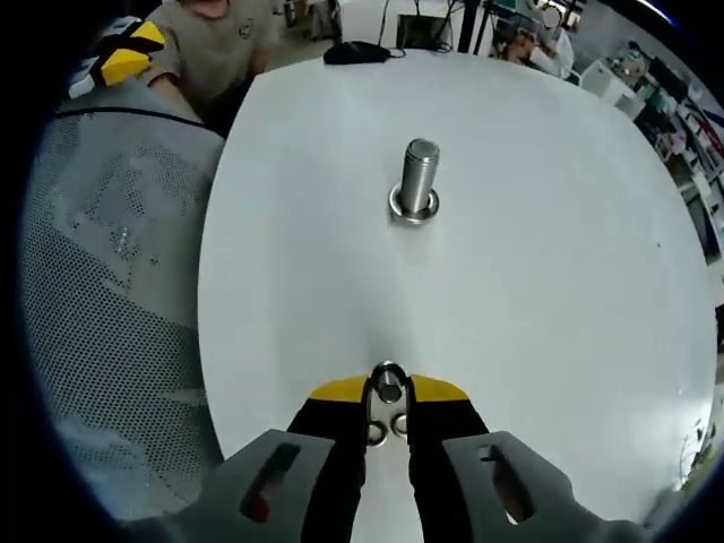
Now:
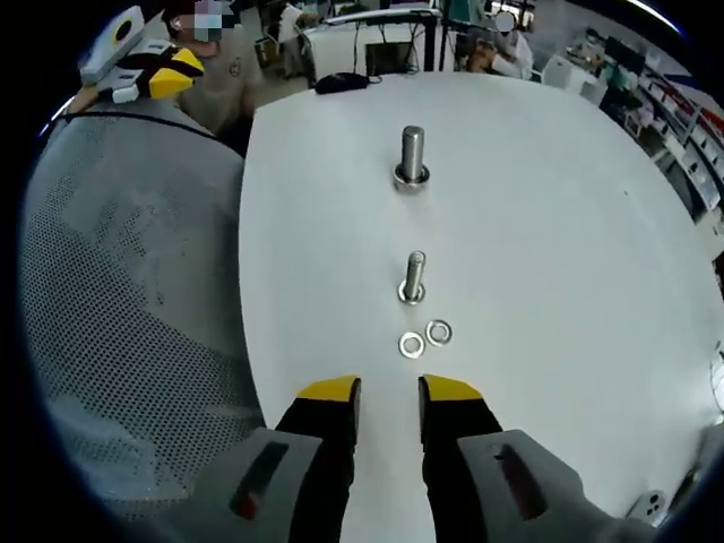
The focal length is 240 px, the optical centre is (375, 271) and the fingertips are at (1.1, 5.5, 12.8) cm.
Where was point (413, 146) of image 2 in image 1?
[420, 172]
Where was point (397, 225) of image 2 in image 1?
[389, 265]
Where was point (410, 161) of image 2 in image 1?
[413, 190]
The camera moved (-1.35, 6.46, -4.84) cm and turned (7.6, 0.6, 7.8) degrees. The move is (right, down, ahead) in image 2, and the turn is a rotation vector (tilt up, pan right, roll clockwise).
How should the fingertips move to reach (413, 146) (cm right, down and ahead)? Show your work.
In image 1: (420, 172)
Lens distortion: too large to triangulate
Depth by eye ≈ 18.4 cm
Right of the camera ≈ 3.3 cm
Down from the camera ≈ -10.7 cm
From the fingertips = (right, down, depth) − fingertips = (3.3, -10.7, 18.4) − (1.1, 5.5, 12.8) = (2.2, -16.2, 5.6) cm
Is that point where the fingertips would close? no
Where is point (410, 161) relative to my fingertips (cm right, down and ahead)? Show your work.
In image 1: (413, 190)
Lens distortion: too large to triangulate
Depth by eye ≈ 19.9 cm
Right of the camera ≈ 3.1 cm
Down from the camera ≈ -9.9 cm
From the fingertips = (right, down, depth) − fingertips = (3.1, -9.9, 19.9) − (1.1, 5.5, 12.8) = (2.0, -15.4, 7.1) cm
Is that point where the fingertips would close? no
